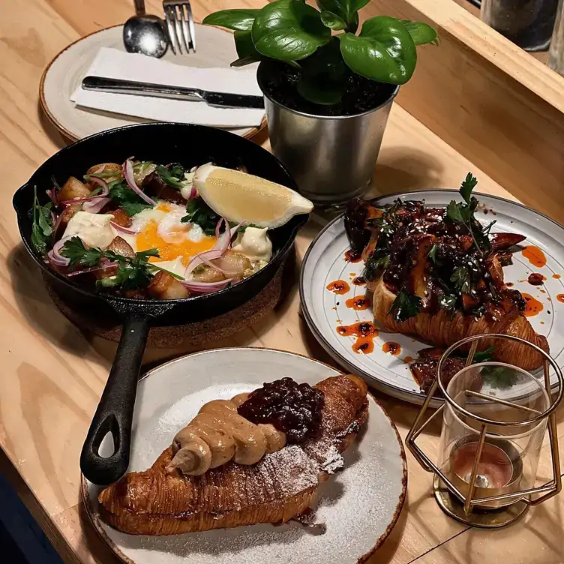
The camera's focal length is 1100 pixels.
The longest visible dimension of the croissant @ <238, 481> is 7 inches.
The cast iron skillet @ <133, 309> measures 7 inches across.
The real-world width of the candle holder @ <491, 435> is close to 4 inches.
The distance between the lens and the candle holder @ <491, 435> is 26 inches.
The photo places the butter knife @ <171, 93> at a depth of 39 inches.
